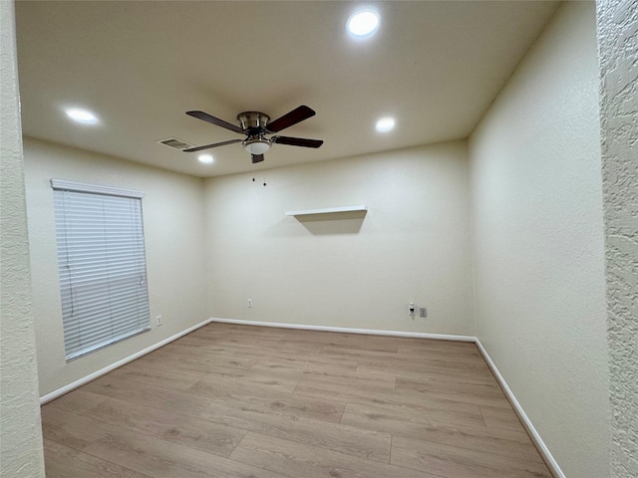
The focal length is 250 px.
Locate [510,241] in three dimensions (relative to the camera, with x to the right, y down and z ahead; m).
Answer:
(1.44, 0.02, 1.88)

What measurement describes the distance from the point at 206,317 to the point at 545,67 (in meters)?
4.76

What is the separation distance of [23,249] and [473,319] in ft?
11.9

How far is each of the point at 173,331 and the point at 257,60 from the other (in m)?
3.60

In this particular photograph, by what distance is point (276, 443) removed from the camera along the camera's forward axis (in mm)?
1681

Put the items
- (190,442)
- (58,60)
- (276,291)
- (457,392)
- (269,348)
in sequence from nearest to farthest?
(58,60)
(190,442)
(457,392)
(269,348)
(276,291)

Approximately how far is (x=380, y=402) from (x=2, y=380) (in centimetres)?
219

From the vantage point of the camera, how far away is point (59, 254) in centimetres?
243

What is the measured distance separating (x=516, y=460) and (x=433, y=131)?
8.93 ft

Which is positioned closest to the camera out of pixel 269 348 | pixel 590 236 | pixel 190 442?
pixel 590 236

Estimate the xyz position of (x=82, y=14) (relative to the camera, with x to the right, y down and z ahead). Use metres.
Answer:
(-1.06, -1.01, 1.13)

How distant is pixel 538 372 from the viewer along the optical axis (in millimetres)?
1538

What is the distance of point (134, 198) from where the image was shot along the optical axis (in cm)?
315

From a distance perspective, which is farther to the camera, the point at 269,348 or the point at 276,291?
the point at 276,291

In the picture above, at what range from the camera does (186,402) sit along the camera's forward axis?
2.14 m

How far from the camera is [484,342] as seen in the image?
264cm

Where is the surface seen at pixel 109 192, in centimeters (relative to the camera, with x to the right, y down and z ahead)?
(-238, -53, 286)

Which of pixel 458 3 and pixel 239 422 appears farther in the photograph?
pixel 239 422

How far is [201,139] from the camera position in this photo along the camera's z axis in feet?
8.36

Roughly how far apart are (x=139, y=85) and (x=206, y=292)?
3.30 m

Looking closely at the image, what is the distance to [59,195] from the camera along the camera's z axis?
246 centimetres

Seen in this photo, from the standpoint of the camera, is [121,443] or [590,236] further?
[121,443]

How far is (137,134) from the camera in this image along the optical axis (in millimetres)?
2375
